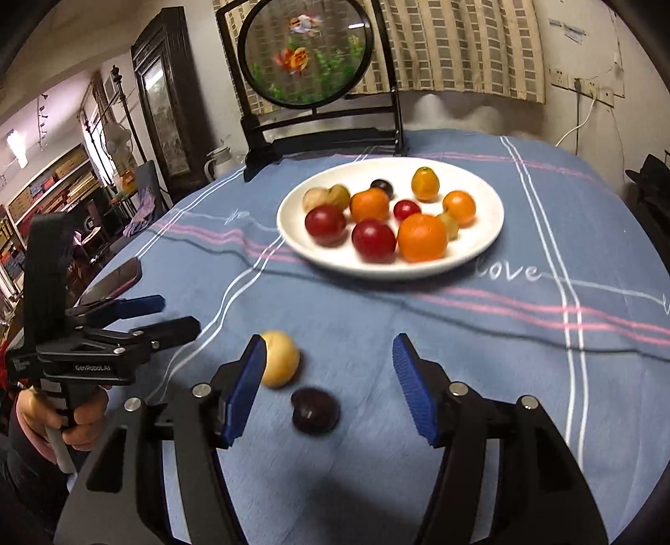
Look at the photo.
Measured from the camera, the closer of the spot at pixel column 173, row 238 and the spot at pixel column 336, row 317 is the spot at pixel column 336, row 317.
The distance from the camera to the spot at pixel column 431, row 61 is 25.7 inches.
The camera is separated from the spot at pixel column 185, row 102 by 44.1 inches.
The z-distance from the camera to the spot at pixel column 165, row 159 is 57.7 inches.
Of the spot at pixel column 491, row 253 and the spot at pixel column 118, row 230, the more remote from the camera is the spot at pixel column 118, row 230.
